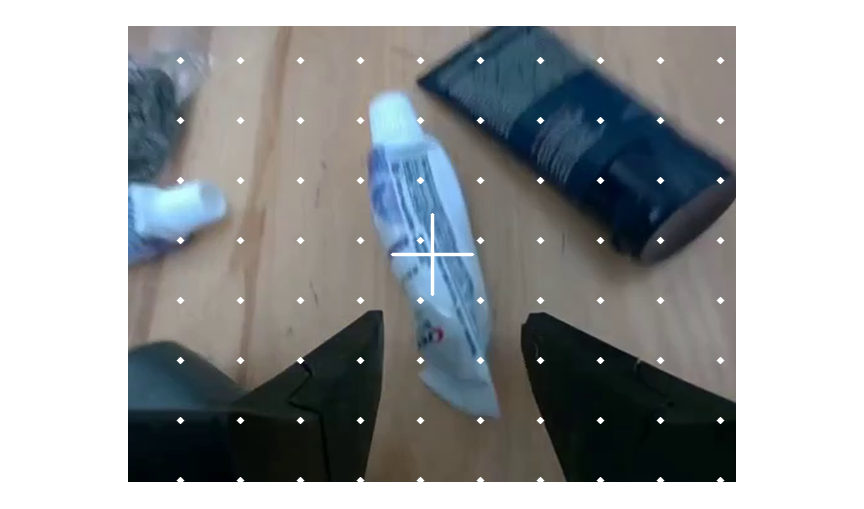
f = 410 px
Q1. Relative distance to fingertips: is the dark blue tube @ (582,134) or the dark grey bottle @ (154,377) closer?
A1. the dark blue tube

